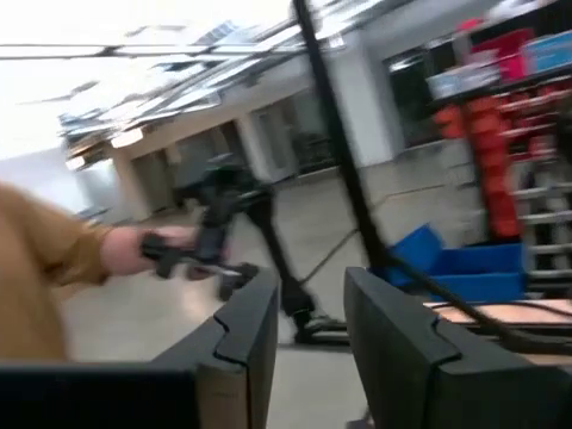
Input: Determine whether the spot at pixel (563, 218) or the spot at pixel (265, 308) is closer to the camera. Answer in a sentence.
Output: I'd say the spot at pixel (265, 308).
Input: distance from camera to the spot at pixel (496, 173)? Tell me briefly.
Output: Depth: 2.51 meters.
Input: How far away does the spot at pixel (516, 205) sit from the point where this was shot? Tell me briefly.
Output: Looks like 2.45 meters.
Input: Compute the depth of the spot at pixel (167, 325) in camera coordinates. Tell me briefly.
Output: Around 3.64 meters.
